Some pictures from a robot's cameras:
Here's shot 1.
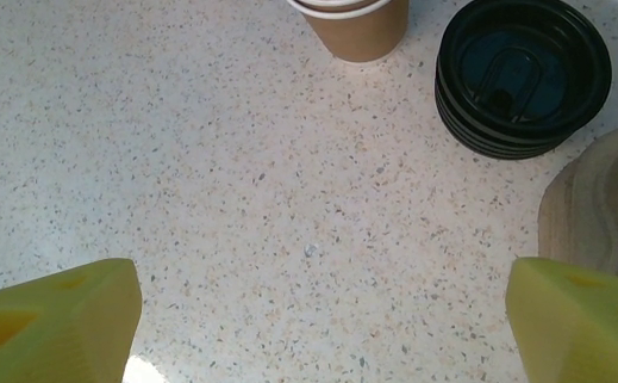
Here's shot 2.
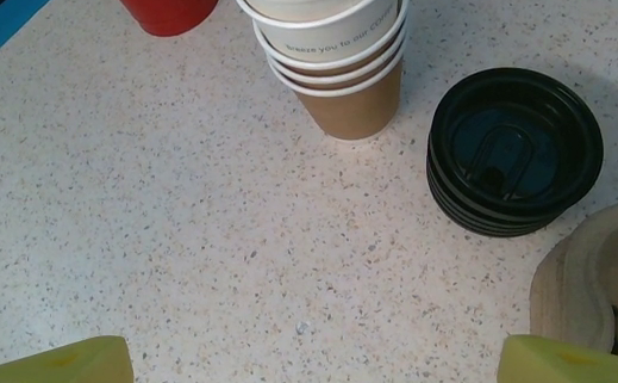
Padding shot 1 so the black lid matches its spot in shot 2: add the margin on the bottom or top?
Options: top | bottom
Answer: top
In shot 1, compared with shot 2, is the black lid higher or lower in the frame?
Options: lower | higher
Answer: higher
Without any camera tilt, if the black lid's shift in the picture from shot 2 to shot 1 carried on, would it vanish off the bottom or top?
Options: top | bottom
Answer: top
